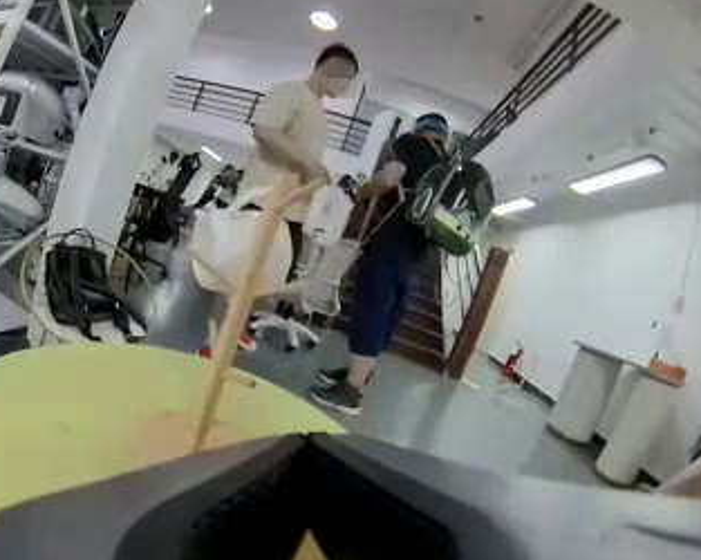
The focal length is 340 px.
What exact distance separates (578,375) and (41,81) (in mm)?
3754

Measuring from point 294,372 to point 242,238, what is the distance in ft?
5.35

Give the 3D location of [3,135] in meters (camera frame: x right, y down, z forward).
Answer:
(-1.199, -0.518, 0.755)

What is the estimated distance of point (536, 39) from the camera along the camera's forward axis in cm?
446.4

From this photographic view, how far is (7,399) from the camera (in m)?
0.26

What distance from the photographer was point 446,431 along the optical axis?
193.1 centimetres

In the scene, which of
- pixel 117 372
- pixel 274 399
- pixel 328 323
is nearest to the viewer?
pixel 117 372

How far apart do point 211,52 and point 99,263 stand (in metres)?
6.48

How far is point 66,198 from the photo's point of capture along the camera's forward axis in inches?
42.09

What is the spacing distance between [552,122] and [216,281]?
11.317 ft

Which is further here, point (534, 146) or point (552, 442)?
point (534, 146)

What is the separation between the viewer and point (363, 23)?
5210 mm

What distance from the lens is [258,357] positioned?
1864 mm

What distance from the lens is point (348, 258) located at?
229.5 cm

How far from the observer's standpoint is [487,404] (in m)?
2.67

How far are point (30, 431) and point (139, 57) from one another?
1.45m

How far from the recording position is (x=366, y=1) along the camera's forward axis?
4760 millimetres

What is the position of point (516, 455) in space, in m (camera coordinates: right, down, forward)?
(1.036, 1.065, 1.886)

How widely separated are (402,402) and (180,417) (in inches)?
75.70

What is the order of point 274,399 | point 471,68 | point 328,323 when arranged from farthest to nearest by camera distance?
point 471,68
point 328,323
point 274,399

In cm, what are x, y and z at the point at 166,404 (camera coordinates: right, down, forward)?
(-25.6, 18.0, 41.9)

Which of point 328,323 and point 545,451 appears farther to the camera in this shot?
point 328,323

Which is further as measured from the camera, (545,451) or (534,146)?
(534,146)
